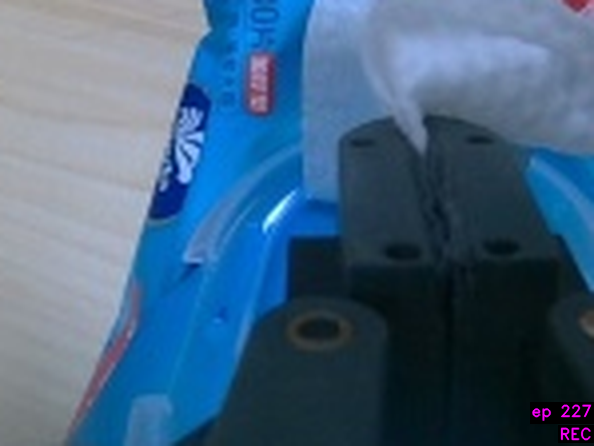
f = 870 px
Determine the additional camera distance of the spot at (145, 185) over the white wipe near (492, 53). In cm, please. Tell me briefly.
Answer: Approximately 10.7 centimetres.
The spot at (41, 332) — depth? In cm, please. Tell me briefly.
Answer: Roughly 22.5 centimetres.
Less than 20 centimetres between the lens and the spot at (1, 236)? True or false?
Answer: False
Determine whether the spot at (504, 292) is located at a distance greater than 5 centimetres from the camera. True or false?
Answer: True
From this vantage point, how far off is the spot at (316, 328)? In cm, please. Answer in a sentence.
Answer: It's about 7.4 centimetres away.
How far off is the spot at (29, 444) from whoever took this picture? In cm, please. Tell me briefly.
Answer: 21.3 centimetres from the camera.
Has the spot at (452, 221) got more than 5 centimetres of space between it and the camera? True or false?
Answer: True
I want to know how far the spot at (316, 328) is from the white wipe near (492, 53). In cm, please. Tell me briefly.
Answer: Straight line: 7.3 centimetres.
